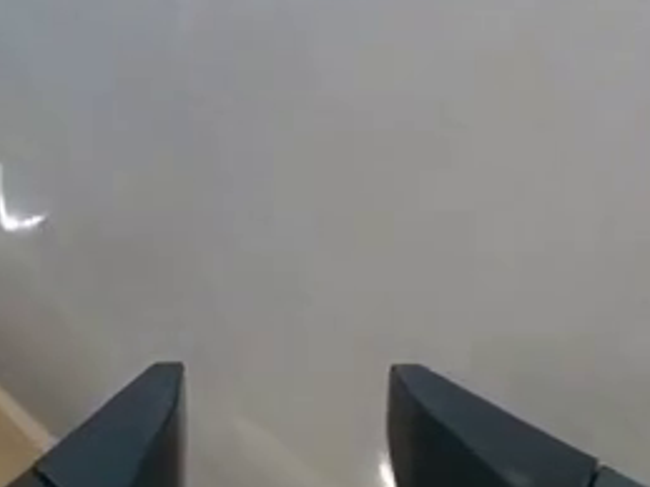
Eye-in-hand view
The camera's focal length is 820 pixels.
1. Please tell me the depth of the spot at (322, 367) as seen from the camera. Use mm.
~298 mm
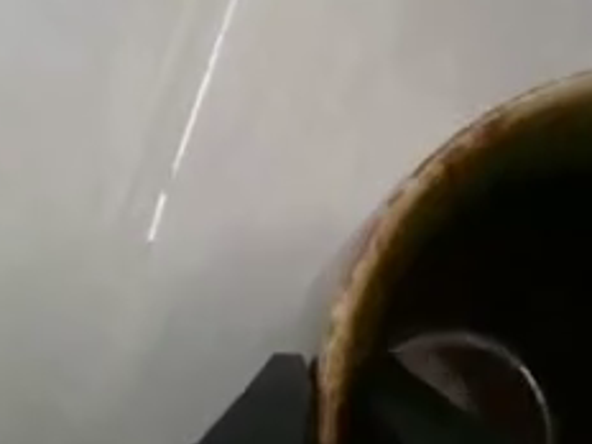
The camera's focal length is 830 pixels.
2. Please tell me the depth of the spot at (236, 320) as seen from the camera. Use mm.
~241 mm
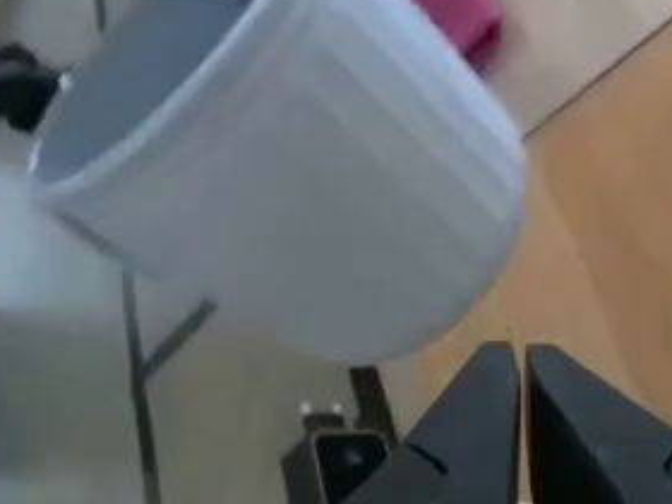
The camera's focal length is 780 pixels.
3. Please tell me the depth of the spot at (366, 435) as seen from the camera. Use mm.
~368 mm
